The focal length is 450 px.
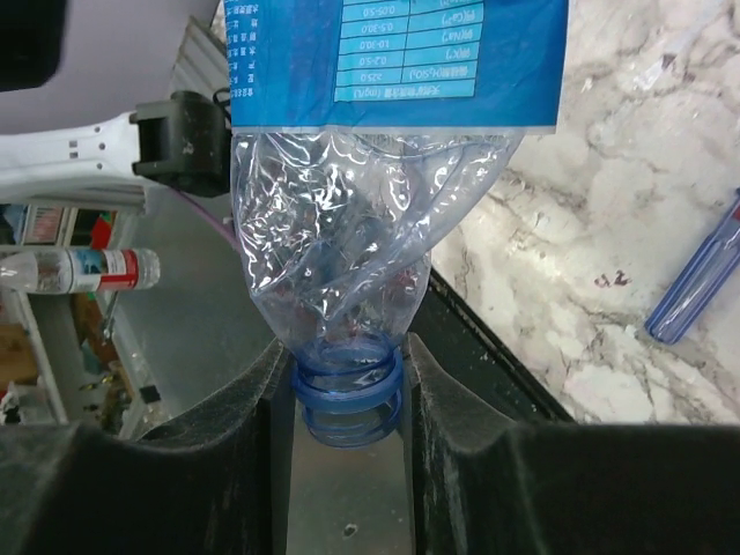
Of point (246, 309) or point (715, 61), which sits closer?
point (715, 61)

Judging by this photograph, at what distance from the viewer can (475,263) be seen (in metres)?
0.364

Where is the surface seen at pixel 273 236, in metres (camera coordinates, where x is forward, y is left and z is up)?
(0.122, 0.027, 0.012)

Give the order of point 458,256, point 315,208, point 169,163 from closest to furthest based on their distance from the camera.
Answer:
point 315,208, point 458,256, point 169,163

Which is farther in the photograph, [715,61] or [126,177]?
[126,177]

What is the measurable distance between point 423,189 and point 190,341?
0.645 meters

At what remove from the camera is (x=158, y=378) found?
751mm

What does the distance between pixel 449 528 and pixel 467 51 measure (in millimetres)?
88

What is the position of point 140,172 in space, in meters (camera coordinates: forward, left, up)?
(0.409, 0.212, 0.098)

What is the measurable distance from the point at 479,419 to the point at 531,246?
280 mm

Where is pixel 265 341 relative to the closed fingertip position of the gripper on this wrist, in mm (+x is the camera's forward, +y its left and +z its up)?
(402, 126, -54)

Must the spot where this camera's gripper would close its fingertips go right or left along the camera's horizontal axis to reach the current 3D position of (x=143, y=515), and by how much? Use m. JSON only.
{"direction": "left", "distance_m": 0.017}

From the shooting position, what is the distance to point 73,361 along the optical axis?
7.186ft

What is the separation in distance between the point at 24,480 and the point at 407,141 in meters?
0.095

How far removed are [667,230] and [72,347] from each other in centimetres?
259.6

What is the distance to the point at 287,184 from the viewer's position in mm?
123

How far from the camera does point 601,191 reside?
30.1 centimetres

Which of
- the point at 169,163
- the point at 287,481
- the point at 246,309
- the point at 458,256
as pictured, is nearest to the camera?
the point at 287,481

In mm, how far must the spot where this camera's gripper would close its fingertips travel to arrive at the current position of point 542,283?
223

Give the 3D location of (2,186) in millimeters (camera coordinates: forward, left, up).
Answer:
(435, 361, 92)

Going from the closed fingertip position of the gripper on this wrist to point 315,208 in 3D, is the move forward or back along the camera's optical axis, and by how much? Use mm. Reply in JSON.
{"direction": "back", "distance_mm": 29}

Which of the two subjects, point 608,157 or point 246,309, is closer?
point 608,157

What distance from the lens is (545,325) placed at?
0.330 metres

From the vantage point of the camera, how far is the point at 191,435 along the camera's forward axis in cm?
6.8

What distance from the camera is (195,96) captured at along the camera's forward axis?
0.415 m

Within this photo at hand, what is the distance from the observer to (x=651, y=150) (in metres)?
0.281

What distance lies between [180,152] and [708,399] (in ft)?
1.433
